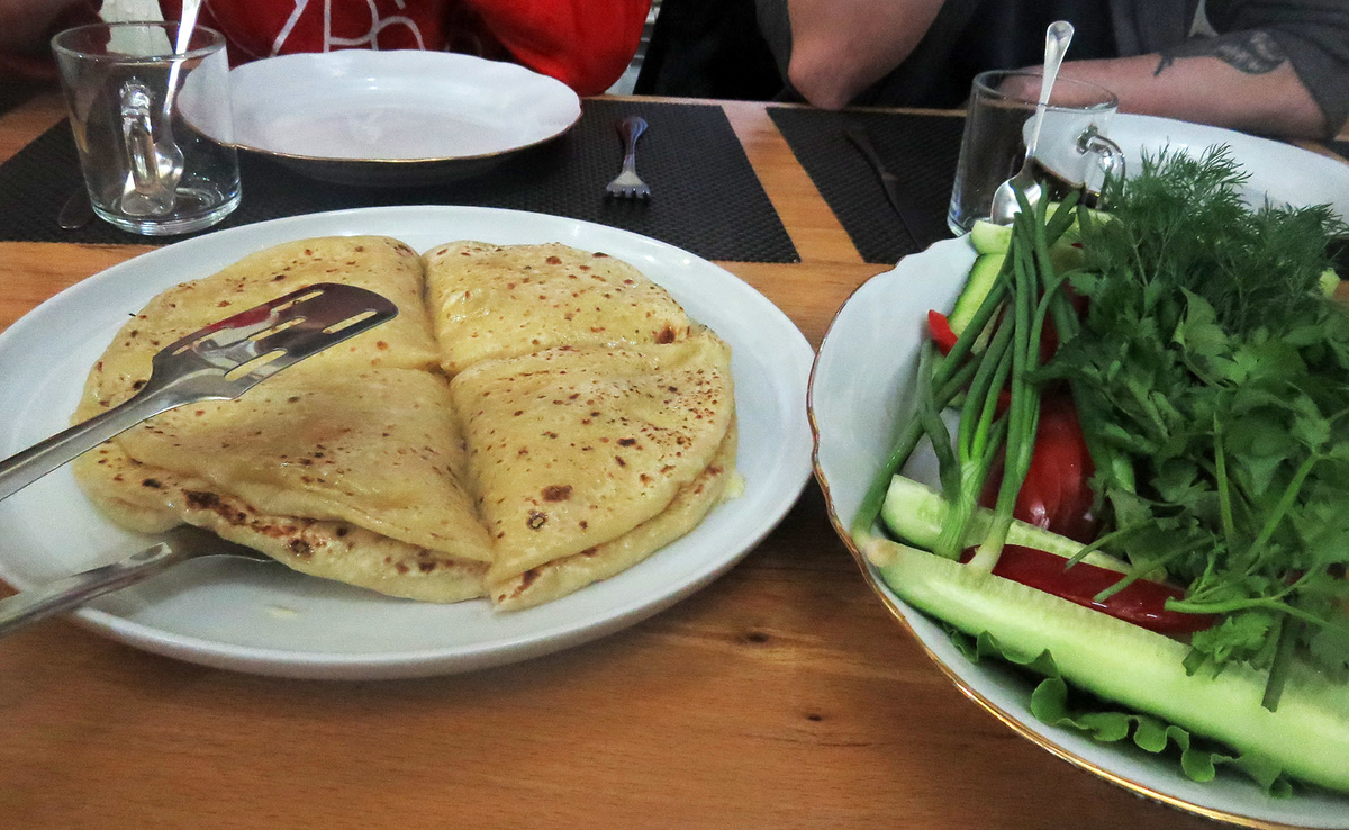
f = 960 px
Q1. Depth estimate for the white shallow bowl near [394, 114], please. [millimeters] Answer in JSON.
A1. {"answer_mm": 641}

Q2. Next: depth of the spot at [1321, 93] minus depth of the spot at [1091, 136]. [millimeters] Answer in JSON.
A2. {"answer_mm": 269}

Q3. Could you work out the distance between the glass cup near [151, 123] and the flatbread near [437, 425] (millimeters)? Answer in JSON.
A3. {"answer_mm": 291}

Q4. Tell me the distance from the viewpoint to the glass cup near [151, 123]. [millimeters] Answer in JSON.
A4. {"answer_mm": 510}

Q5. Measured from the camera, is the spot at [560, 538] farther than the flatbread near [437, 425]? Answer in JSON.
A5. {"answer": false}

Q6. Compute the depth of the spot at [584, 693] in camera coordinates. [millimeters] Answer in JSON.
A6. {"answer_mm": 279}

